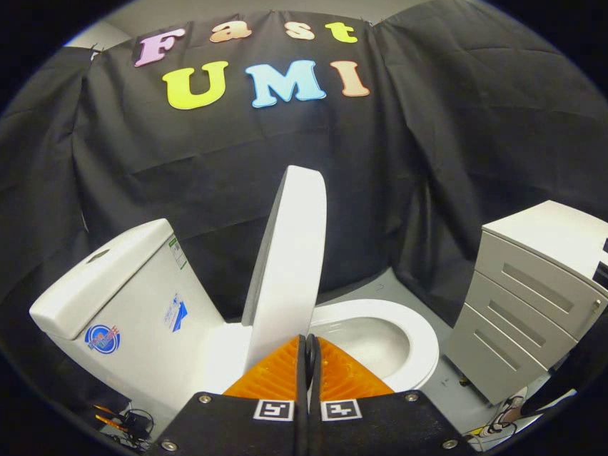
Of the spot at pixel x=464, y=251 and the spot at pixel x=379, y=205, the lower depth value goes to the spot at pixel x=464, y=251.
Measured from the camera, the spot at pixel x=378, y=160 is one hundred seventeen centimetres away.
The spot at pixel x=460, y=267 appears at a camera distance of one hundred one centimetres.
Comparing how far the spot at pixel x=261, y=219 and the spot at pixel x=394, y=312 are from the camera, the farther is the spot at pixel x=261, y=219.
